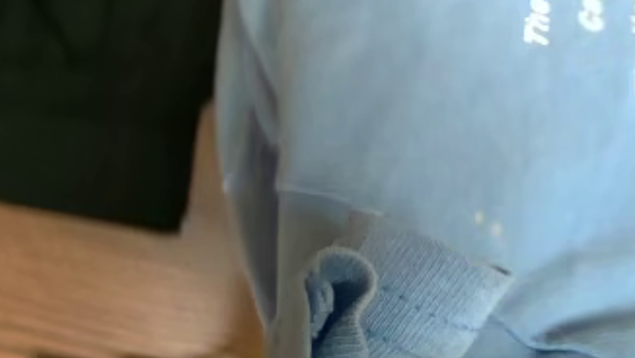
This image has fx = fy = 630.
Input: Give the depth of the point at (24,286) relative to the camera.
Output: Approximately 37.4 cm
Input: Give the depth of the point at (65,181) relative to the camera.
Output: Approximately 35.3 cm
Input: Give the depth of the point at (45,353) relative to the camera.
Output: Approximately 38.6 cm
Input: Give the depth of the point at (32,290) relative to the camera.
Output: Approximately 37.5 cm
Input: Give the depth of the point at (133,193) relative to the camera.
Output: Approximately 35.4 cm
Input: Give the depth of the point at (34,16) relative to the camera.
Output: Approximately 32.7 cm
